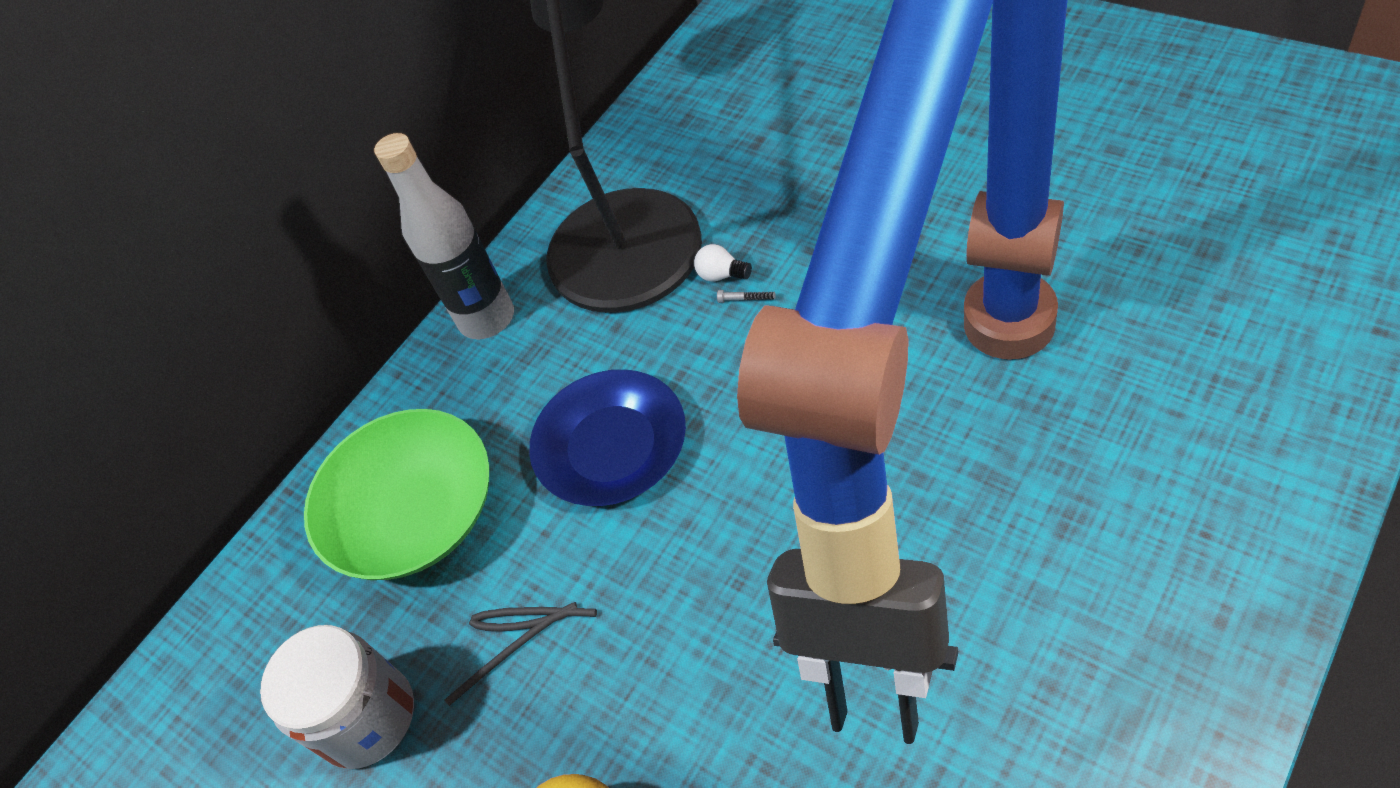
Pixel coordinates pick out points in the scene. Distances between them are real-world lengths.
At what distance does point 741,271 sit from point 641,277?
0.10 m

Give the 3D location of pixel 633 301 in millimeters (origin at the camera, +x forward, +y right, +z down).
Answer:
(1076, -64, -89)

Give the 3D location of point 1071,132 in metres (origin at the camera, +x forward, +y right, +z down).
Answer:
(1.113, 0.371, -0.261)

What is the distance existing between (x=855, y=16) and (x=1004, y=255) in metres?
0.52

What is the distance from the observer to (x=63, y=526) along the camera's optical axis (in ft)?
3.40

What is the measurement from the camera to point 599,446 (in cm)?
100.0

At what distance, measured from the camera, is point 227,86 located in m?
1.01

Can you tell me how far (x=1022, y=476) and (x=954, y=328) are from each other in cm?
16.2

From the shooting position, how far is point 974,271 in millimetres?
1038

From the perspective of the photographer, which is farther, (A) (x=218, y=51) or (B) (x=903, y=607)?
(A) (x=218, y=51)

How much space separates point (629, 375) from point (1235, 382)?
518 mm

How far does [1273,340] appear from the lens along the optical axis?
3.076ft

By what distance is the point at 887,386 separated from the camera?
0.50m

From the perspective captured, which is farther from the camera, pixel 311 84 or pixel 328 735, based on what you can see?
pixel 311 84

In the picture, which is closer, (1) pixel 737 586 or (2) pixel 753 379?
(2) pixel 753 379

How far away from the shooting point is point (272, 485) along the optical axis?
4.064 feet

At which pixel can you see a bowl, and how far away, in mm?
(397, 495), 1011 mm

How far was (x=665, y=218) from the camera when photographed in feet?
3.69

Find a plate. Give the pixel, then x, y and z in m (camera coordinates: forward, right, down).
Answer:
(607, 437), at (1.004, -0.083, 0.039)
